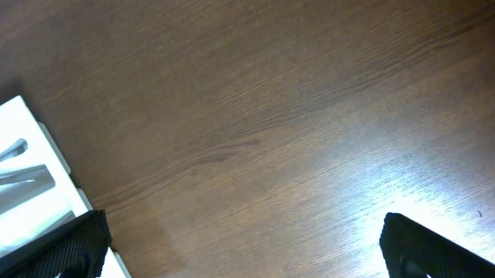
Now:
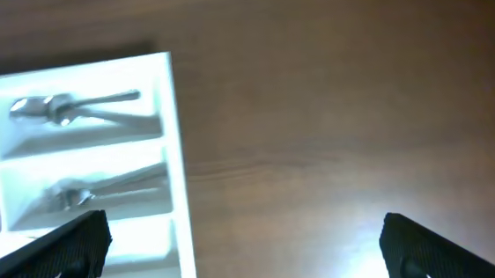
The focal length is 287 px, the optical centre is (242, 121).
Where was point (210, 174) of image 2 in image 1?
[128, 199]
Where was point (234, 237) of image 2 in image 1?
[176, 253]
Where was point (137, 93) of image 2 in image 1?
[24, 143]
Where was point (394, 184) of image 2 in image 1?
[322, 149]
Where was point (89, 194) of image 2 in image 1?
hidden
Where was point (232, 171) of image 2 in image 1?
[149, 189]
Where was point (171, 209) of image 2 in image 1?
hidden
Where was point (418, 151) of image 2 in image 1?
[339, 106]
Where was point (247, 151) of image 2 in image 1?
[158, 164]
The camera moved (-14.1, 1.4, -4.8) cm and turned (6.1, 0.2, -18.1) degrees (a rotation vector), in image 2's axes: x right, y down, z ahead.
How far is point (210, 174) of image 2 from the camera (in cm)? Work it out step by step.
Same point in image 1: (128, 199)
Lens distortion: small
Without the rotation = (128, 199) rotated by (-6.1, -0.2, 18.1) degrees = (100, 191)
Shift in x = 100 - 210 = -110 px
Pixels from centre = 100 - 242 = -142 px
Depth = (focal length * move right - pixels from centre * move ahead) / shift = (287 * (-14.1) - (-142) * (-4.8)) / (-110) = (-4046.7 - 681.6) / (-110) = -4728.3 / (-110) = 43.0 cm
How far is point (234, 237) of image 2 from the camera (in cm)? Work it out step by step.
Same point in image 1: (176, 253)
Lens distortion: small
Without the rotation = (176, 253) rotated by (-6.1, -0.2, 18.1) degrees = (127, 262)
Shift in x = 127 - 234 = -107 px
Pixels from centre = 127 - 242 = -115 px
Depth = (focal length * move right - pixels from centre * move ahead) / shift = (287 * (-14.1) - (-115) * (-4.8)) / (-107) = (-4046.7 - 552) / (-107) = -4598.7 / (-107) = 43.0 cm
